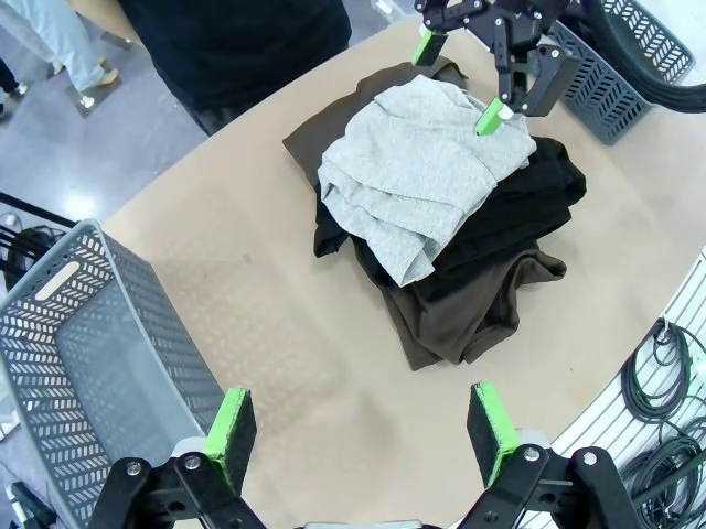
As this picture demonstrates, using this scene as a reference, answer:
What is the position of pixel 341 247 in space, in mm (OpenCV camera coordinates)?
(-12, -24, 478)

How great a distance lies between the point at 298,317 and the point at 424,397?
0.172 meters

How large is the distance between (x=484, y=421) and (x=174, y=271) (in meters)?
0.460

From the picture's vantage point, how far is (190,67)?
560 mm

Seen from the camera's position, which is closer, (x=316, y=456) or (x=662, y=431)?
(x=316, y=456)

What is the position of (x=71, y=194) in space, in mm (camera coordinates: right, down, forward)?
(-1337, -348, 1547)

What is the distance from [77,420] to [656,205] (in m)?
0.873

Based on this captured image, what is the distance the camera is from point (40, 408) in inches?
14.11

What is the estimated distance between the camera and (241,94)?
64.2cm

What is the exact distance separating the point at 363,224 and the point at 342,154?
0.082 metres

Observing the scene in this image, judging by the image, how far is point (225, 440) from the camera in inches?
4.06

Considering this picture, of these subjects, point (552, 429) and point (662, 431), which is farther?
point (662, 431)

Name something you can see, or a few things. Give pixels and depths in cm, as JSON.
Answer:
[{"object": "dark brown garment", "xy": [462, 315], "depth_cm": 38.7}, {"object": "black garment", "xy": [535, 208], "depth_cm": 35.3}, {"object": "pale grey-blue garment", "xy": [424, 177], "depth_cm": 35.5}, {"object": "grey lattice basket", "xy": [77, 354], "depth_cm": 45.9}]

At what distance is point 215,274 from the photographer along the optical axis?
480mm

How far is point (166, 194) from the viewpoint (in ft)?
1.682

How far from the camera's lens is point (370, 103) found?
1.367 feet

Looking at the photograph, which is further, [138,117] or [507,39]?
[138,117]

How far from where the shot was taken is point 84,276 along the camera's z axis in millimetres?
434
